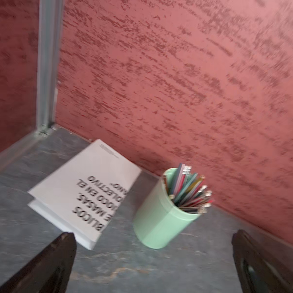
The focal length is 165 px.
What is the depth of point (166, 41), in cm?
36.5
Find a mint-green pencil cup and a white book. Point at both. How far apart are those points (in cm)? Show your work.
Mint-green pencil cup: pixel (162, 223), depth: about 32.7 cm
White book: pixel (85, 193), depth: about 36.0 cm
Gap in the image plane: about 17.1 cm
Depth gap = 36.0 - 32.7 = 3.3 cm
Distance = sqrt(gap in the image plane^2 + depth gap^2) = sqrt(17.1^2 + 3.3^2) = 17.4 cm
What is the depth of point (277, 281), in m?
0.062
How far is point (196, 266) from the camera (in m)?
0.403
